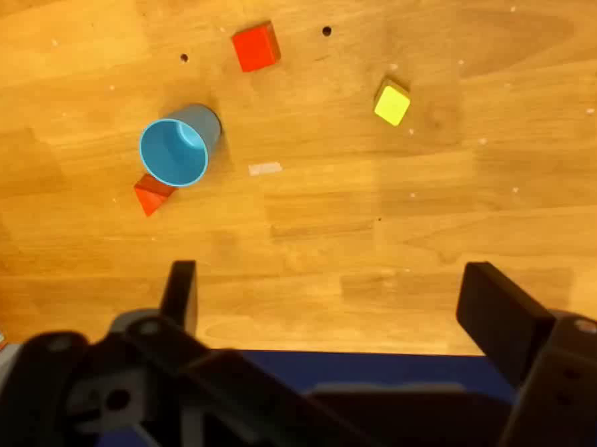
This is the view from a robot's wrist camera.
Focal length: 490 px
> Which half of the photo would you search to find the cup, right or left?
left
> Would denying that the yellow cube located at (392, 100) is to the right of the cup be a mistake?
yes
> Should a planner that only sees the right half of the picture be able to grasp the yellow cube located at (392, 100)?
yes
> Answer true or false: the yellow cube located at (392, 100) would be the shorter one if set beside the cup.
true
